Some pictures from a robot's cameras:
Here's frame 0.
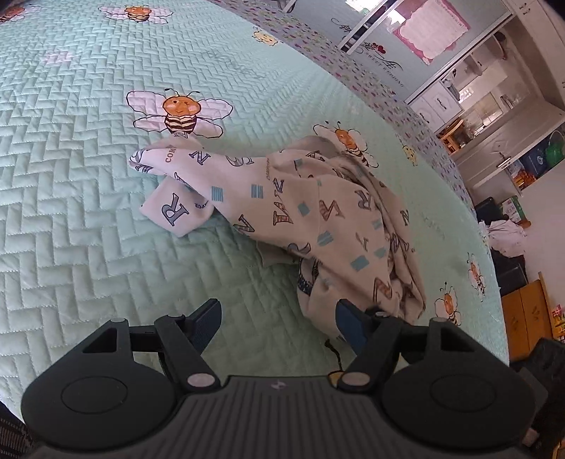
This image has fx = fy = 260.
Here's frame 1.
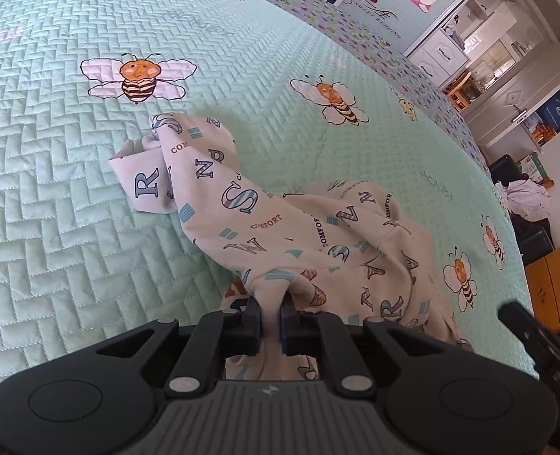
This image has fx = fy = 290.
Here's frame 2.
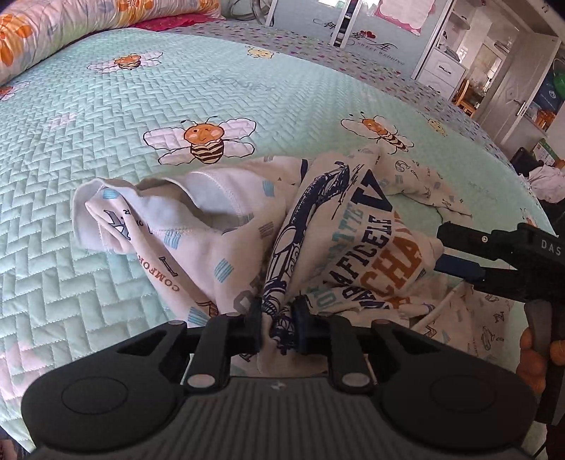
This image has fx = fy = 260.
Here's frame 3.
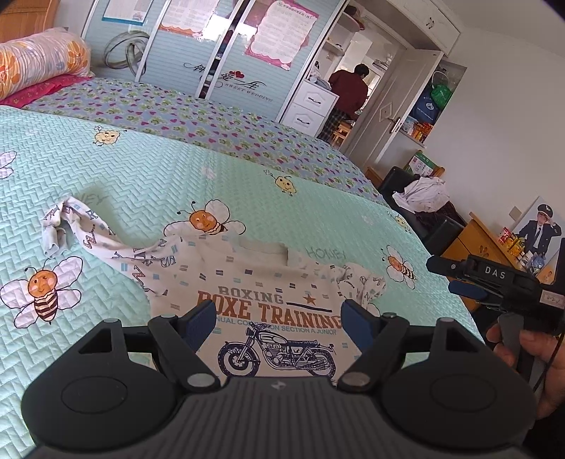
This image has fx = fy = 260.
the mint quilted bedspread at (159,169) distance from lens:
58cm
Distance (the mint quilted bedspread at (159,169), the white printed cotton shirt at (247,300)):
41cm
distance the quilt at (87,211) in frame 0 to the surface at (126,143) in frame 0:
9cm
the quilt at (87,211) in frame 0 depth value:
18cm
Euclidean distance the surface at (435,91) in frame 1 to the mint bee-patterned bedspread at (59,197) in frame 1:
157cm
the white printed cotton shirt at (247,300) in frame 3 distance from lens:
40cm
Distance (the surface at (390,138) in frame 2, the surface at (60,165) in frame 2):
53cm
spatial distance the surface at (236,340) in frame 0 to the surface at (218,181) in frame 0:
13cm
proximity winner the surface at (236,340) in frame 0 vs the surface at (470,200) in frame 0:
The surface at (236,340) in frame 0
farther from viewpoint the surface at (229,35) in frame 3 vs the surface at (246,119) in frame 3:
The surface at (229,35) in frame 3
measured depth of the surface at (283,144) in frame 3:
119cm
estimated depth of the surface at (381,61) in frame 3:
389cm
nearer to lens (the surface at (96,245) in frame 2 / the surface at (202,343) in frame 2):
The surface at (202,343) in frame 2
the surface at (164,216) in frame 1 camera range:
22cm
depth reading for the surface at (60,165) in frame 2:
21cm
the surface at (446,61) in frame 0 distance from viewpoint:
149cm
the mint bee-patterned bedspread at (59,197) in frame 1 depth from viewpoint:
18cm
